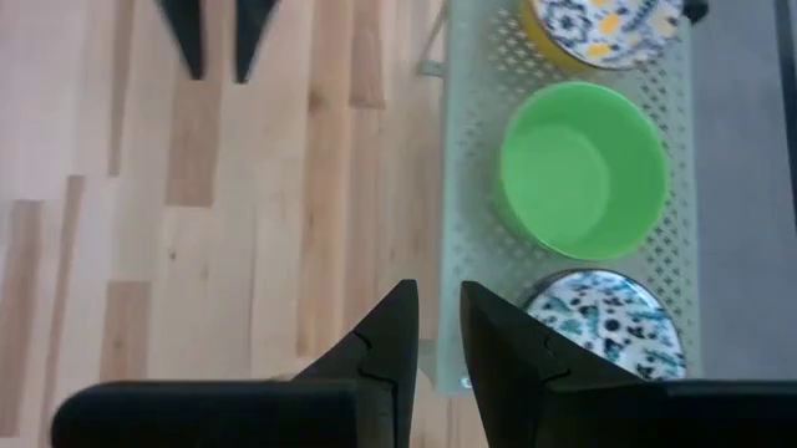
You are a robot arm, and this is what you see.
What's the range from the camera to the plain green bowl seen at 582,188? 30.5 cm
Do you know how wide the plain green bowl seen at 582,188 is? 11.5 cm
